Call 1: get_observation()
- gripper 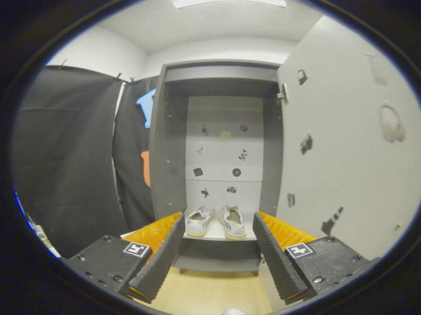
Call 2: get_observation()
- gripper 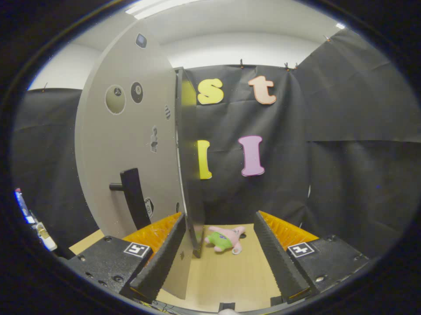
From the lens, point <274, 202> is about ninety-eight centimetres away.
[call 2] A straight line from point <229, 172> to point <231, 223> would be fifty-one centimetres long.
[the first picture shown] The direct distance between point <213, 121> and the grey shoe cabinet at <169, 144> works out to twenty-four centimetres.
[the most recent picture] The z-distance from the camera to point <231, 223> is one hundred five centimetres.
